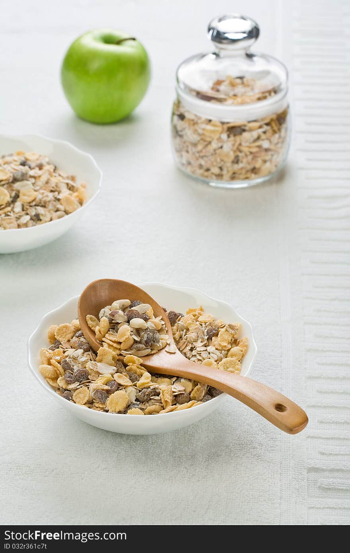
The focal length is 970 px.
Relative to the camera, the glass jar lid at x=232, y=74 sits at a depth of 0.860 m.
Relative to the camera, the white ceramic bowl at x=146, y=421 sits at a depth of 0.603 m.
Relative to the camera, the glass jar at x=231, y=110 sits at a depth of 0.842 m.
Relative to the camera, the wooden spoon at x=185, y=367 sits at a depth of 0.640 m.
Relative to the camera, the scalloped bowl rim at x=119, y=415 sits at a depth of 0.602 m.
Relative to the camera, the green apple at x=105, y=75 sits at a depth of 0.955 m.
